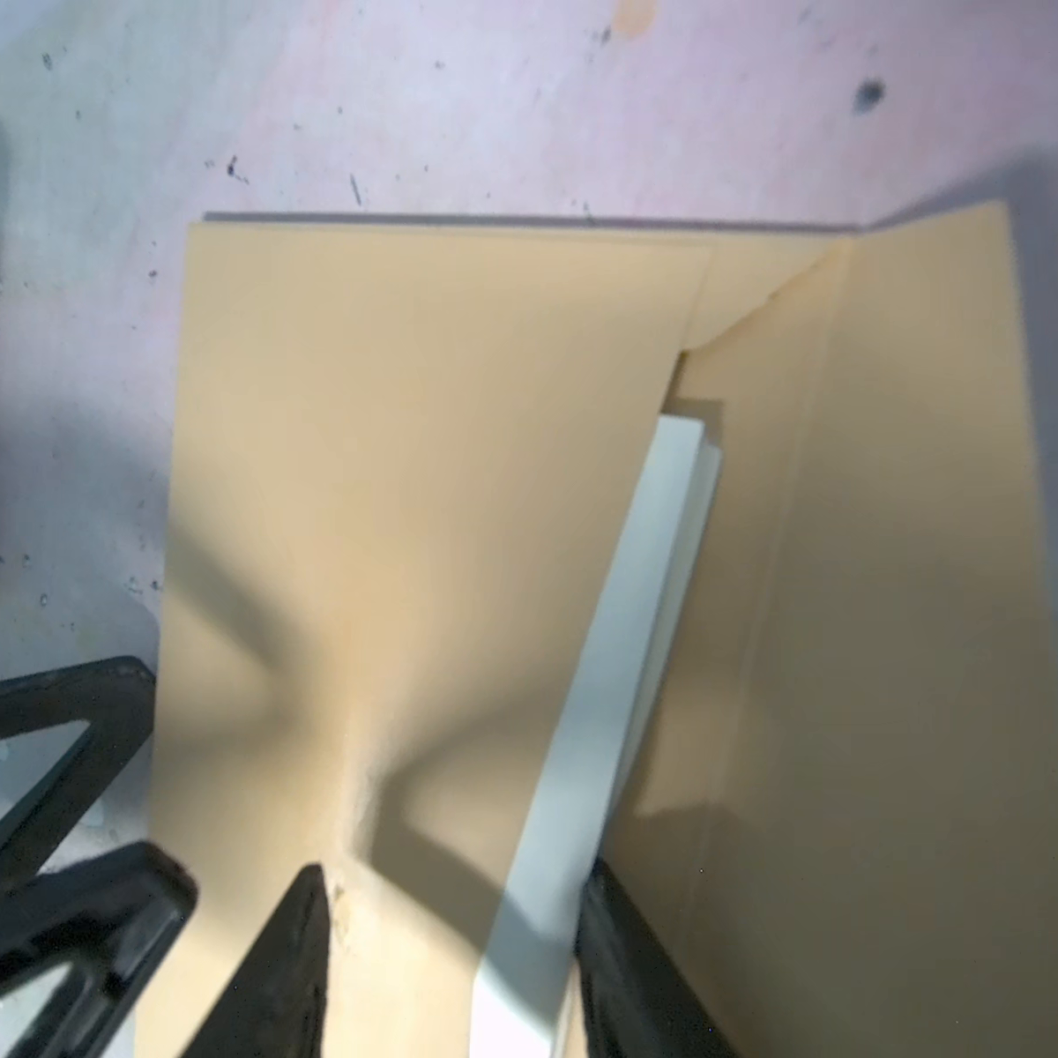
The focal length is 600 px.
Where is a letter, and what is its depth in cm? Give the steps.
Pixel: (617, 659)
Edge pixels: (557, 725), (638, 749)
Size in the image = √((638 - 557)² + (749 - 725)²) = 84 px
Physical size ≈ 1.2 cm
Depth = focal length × physical size / size in the image = 600 × 1.2 / 84 = 8.6 cm
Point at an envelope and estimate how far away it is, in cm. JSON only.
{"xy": [406, 458], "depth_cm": 9.9}
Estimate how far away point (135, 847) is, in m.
0.084
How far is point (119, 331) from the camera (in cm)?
13.0
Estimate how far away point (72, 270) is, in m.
0.134
